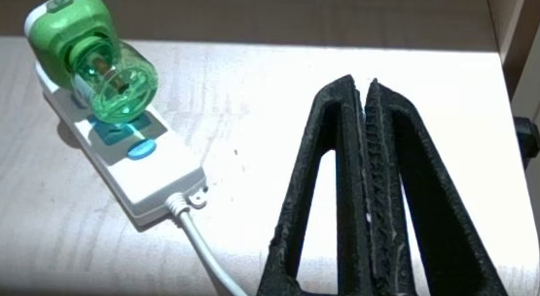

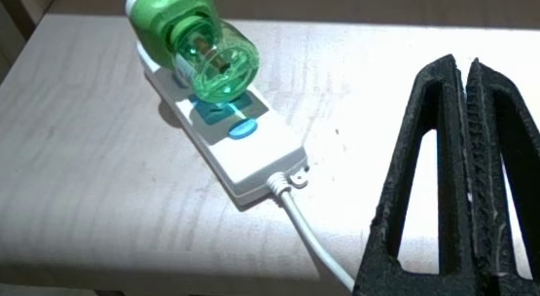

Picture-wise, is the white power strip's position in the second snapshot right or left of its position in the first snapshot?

right

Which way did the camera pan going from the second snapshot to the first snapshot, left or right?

right

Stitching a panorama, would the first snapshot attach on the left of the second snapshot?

no

